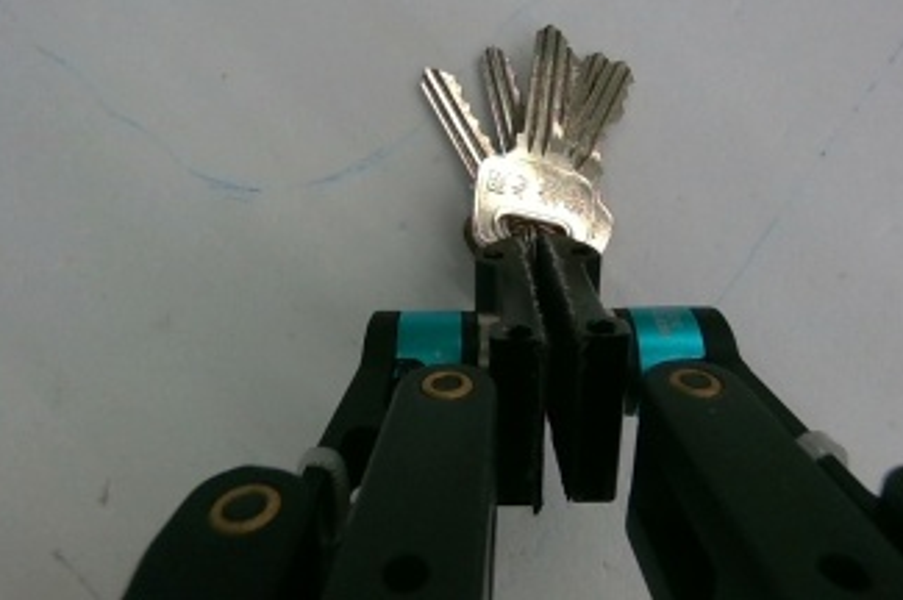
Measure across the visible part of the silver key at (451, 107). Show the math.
Physical span ~ 2.2 cm
Opposite edges: (431, 71), (481, 160)
Span in pixels = sqrt((481 - 431)**2 + (160 - 71)**2) = 102 px
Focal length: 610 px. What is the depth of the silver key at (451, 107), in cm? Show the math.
Distance from the camera = focal length * physical span / span in pixels = 610 * 2.2 / 102 = 13.2 cm
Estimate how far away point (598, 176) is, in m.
0.12
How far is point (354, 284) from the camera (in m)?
0.12
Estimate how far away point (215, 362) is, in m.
0.11
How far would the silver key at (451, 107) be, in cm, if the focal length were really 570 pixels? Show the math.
Distance from the camera = focal length * physical span / span in pixels = 570 * 2.2 / 102 = 12.3 cm
